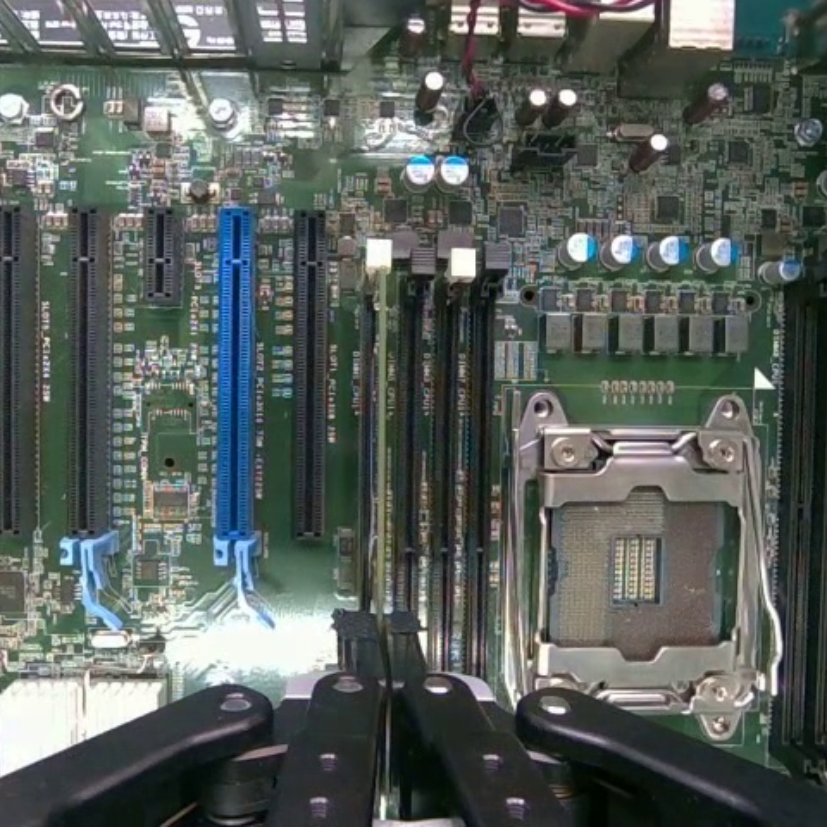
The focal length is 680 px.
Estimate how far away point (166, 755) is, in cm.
8.6
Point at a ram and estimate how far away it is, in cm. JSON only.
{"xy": [383, 448], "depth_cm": 19.0}
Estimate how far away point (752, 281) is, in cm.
19.8
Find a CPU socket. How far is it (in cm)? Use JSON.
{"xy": [636, 552], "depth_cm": 19.6}
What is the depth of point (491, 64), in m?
0.193
